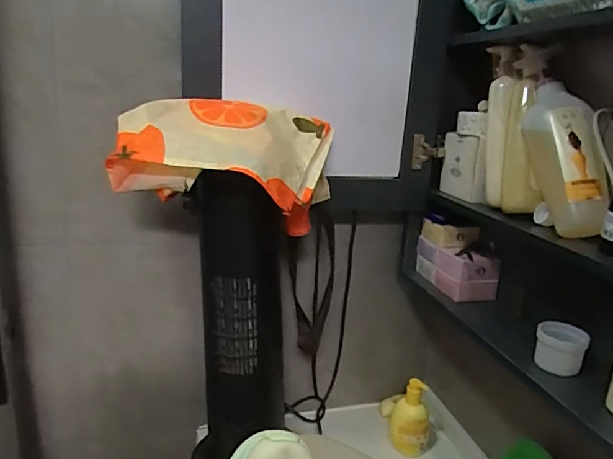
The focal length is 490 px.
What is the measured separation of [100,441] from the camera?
967 mm

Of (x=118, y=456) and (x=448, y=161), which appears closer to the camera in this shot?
(x=448, y=161)

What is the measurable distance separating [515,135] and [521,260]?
22.0 cm

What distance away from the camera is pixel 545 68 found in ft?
2.31

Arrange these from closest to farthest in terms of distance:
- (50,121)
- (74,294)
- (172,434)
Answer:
(50,121) < (74,294) < (172,434)

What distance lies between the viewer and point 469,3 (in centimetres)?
80.0

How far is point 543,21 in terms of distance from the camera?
0.65 m

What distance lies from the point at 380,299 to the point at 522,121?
514mm

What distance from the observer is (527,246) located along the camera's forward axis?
80.7cm

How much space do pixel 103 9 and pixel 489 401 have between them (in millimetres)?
1035

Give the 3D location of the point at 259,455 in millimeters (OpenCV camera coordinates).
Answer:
(-40, 192, 408)

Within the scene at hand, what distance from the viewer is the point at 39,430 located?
3.017 ft

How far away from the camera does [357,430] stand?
107.9 cm

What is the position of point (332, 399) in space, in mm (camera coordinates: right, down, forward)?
(61, 400, 1139)

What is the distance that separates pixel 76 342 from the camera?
926mm

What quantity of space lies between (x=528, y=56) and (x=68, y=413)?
40.13 inches

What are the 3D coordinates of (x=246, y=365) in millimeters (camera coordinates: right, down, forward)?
(-101, 227, 808)

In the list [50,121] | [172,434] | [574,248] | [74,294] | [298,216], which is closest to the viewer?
[574,248]

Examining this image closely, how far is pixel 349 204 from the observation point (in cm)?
91.6

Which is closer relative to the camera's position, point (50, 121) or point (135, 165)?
point (135, 165)

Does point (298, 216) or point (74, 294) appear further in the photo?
point (74, 294)

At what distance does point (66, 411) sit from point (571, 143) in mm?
980

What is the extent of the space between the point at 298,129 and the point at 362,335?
0.56 m
